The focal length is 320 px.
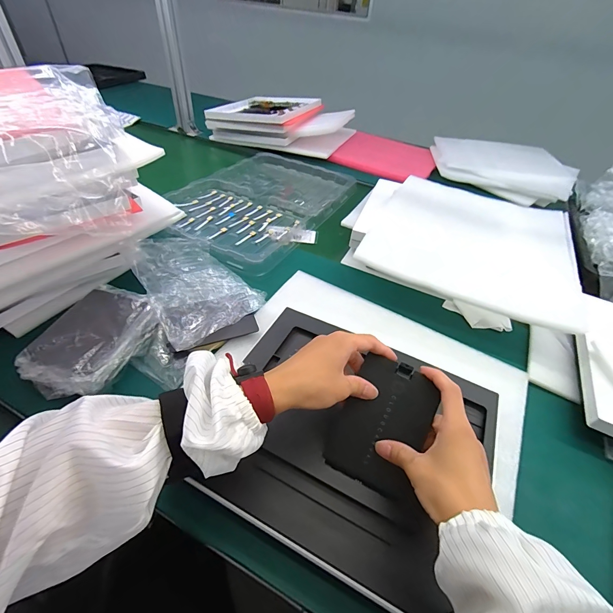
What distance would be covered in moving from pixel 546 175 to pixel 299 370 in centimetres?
96.6

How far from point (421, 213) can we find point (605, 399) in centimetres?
40.1

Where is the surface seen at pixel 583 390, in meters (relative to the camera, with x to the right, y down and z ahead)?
(0.351, 0.106, 0.412)

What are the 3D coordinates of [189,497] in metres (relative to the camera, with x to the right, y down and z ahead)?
(-0.115, 0.186, 0.317)

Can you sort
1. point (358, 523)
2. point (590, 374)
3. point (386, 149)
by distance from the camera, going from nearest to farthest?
point (358, 523) → point (590, 374) → point (386, 149)

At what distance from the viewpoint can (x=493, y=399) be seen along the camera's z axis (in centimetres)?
39.2

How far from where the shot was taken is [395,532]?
11.63 inches

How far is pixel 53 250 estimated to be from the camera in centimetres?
41.1

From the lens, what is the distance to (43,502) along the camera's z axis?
0.617 feet

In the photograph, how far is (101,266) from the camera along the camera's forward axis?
489 millimetres

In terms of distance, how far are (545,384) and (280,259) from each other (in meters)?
0.445

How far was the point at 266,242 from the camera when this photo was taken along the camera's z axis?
2.085 feet

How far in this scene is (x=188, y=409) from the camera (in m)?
0.222

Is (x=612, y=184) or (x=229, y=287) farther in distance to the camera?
(x=612, y=184)

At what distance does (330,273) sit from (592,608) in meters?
0.493

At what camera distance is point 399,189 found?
68.9cm

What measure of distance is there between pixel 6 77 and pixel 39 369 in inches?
15.39

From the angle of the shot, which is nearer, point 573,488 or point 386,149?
point 573,488

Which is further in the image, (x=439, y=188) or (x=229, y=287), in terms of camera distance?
(x=439, y=188)

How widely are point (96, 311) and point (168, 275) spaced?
0.359 feet

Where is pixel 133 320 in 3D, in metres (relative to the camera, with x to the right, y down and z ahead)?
(-0.224, 0.019, 0.421)

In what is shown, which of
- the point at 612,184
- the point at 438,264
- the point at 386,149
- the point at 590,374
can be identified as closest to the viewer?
the point at 590,374

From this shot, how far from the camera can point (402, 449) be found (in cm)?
30.3
